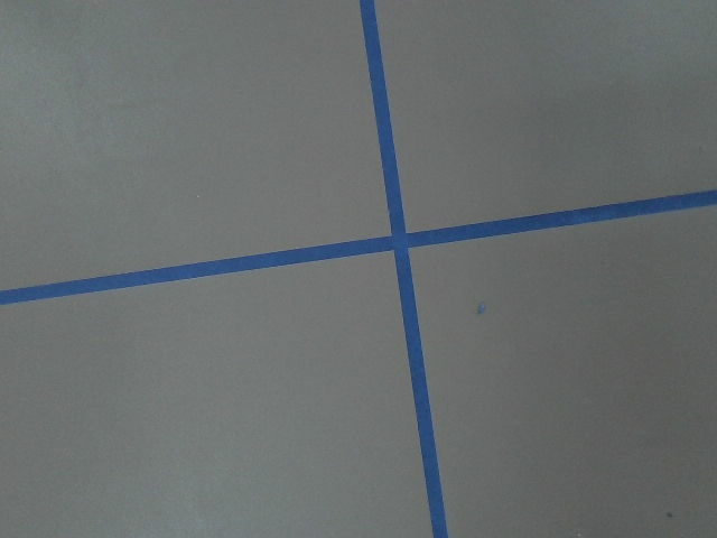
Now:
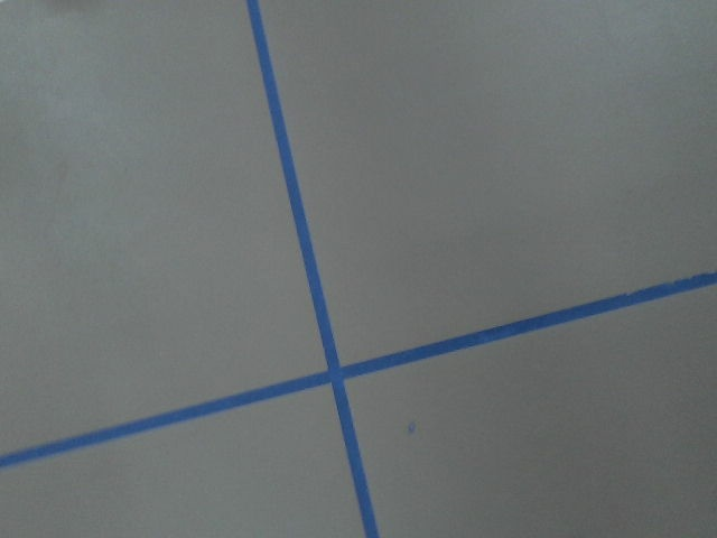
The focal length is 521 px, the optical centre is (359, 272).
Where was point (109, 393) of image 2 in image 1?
[134, 234]
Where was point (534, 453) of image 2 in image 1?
[617, 352]
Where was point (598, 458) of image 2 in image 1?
[688, 366]
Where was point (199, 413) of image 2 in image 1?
[238, 267]
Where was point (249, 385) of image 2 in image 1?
[298, 241]
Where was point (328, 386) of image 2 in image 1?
[390, 252]
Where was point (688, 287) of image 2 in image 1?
out of view
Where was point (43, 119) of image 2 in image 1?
out of view
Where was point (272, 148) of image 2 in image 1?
out of view
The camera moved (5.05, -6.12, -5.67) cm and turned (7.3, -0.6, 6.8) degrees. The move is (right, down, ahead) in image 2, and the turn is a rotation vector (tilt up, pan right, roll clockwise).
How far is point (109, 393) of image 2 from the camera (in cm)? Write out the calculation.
In image 1: (134, 234)
Lens distortion: small
Without the rotation = (134, 234) rotated by (-7.3, 0.6, -6.8) degrees = (141, 327)
Shift in y = 327 − 393 = -66 px
Pixels from centre = 327 − 272 = 55 px
Depth = (focal length × move down − pixels from centre × move ahead) ÷ shift = (521 × (-6.12) − 55 × (-5.67)) ÷ (-66) = (-3188.52 − (-311.85)) ÷ (-66) = -2876.67 ÷ (-66) = 43.6 cm
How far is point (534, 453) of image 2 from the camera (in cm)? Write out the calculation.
In image 1: (617, 352)
Lens distortion: small
Without the rotation = (617, 352) rotated by (-7.3, 0.6, -6.8) degrees = (642, 389)
Shift in x = 642 − 534 = 108 px
Pixels from centre = 642 − 359 = 283 px
Depth = (focal length × move right − pixels from centre × move ahead) ÷ shift = (521 × 5.05 − 283 × (-5.67)) ÷ 108 = (2631.05 − (-1604.61)) ÷ 108 = 4235.66 ÷ 108 = 39.2 cm
